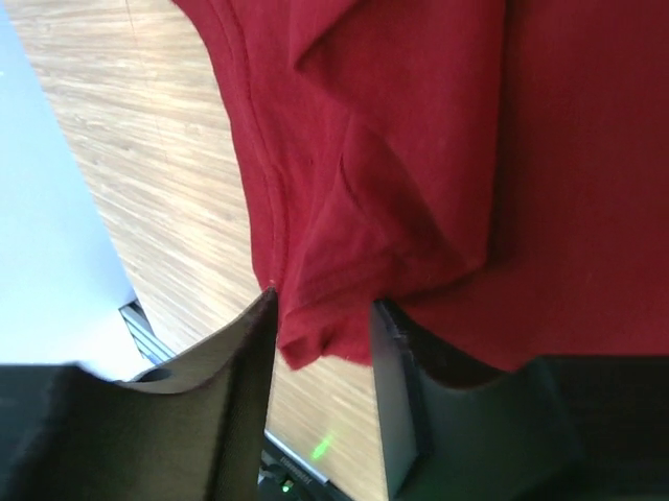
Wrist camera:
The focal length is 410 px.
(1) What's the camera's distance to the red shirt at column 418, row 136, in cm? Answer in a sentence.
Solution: The red shirt at column 418, row 136 lies at roughly 9.4 cm from the camera.
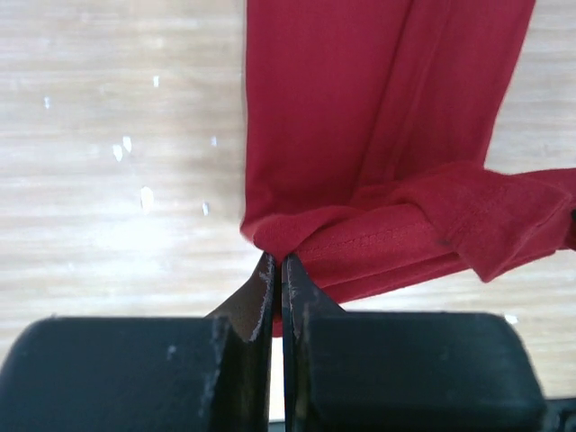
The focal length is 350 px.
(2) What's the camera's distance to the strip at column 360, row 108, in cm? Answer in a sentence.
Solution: The strip at column 360, row 108 lies at roughly 26.8 cm from the camera.
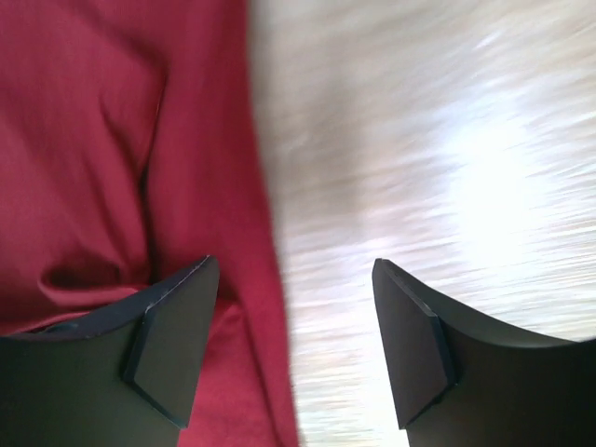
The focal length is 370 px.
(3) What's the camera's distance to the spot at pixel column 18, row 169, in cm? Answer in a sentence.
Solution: The spot at pixel column 18, row 169 lies at roughly 20.0 cm from the camera.
